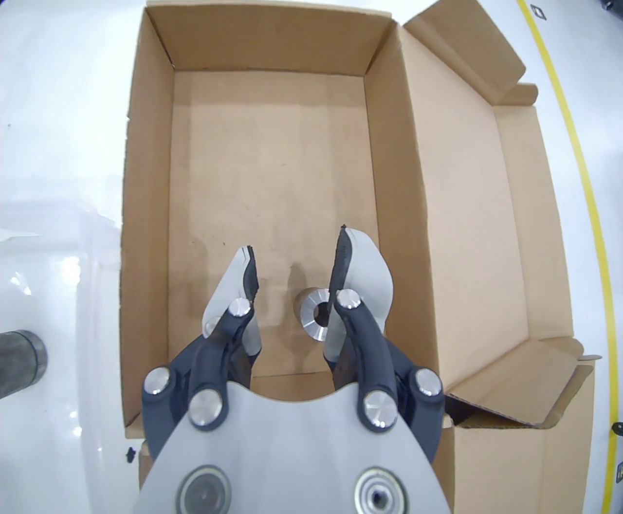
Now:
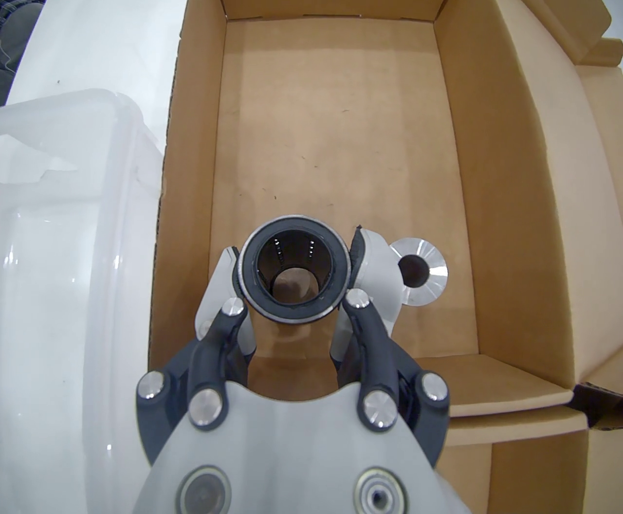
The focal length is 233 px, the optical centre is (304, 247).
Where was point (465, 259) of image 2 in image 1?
hidden
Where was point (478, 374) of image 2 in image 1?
hidden
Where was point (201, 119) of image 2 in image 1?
[153, 182]
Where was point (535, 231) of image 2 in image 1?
[418, 279]
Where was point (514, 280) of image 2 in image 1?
[406, 311]
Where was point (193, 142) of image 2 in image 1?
[147, 208]
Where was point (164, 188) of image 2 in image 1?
[124, 262]
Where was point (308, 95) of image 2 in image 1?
[251, 149]
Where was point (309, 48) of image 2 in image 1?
[252, 102]
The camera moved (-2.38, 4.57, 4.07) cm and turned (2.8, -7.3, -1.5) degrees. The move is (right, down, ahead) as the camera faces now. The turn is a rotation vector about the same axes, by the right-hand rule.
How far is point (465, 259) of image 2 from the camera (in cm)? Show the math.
Match in image 1: hidden, so can't triangulate
Estimated depth ~ 17.5 cm
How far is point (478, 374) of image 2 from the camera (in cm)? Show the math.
Match in image 1: hidden, so can't triangulate
Estimated depth ~ 13.3 cm
